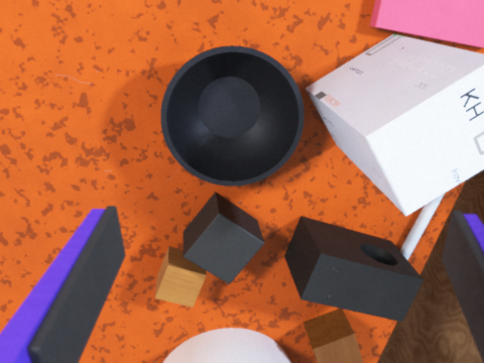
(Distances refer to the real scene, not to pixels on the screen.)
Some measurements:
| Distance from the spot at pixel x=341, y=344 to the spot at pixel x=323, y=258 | 0.09 m |
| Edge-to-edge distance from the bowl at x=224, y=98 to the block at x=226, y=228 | 0.02 m |
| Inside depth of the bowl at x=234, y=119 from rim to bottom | 0.03 m |
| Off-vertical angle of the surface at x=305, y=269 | 0 degrees |
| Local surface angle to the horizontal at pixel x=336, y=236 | 90 degrees |
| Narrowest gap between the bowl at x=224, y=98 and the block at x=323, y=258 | 0.05 m |
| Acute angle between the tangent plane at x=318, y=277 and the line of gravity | 90 degrees |
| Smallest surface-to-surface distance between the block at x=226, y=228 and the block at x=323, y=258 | 0.03 m |
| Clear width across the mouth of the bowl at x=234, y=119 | 0.08 m |
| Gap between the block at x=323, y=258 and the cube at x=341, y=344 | 0.03 m |
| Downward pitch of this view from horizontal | 68 degrees |
